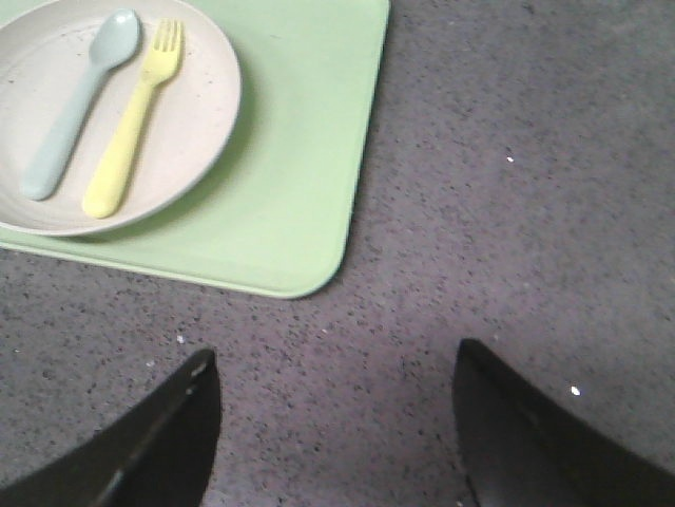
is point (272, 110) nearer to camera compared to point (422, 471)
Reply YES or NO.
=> NO
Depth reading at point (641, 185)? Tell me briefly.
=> Estimated at 0.333 m.
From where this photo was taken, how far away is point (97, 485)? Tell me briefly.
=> It's 0.066 m away.
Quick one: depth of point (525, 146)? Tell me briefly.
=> Roughly 0.348 m from the viewpoint.
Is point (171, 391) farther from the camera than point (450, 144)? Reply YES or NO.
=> NO
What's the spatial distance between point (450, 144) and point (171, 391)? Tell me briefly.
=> Around 0.294 m, point to point.
